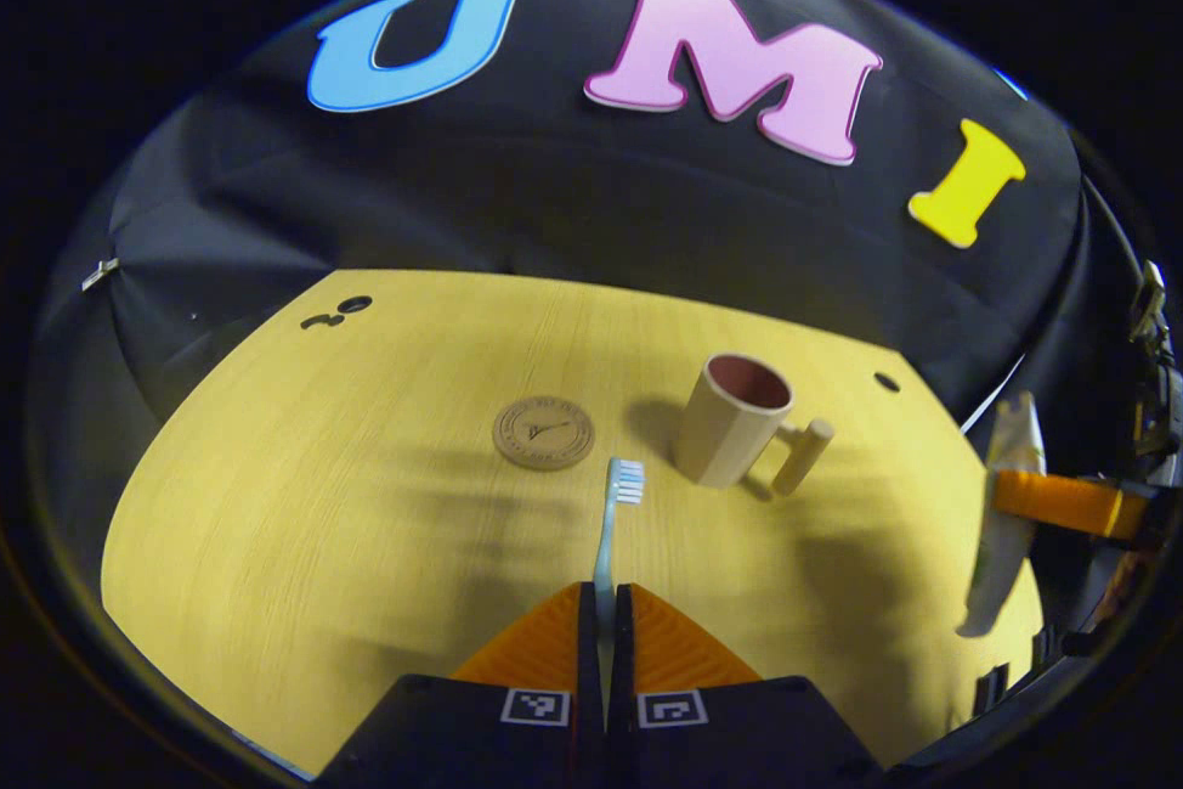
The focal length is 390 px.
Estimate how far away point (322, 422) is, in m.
0.305
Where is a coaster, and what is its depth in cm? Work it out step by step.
Location: (543, 433)
Endpoints: (493, 434), (595, 434)
Size in the image = 595 - 493 = 102 px
Actual size ≈ 9.4 cm
Depth = focal length × actual size / size in the image = 390 × 9.4 / 102 = 35.9 cm
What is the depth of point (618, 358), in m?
0.462
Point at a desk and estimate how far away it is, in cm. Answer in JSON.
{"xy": [320, 507], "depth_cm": 24.3}
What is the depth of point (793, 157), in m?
0.350
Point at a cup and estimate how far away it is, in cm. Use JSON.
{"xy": [732, 420], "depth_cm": 27.3}
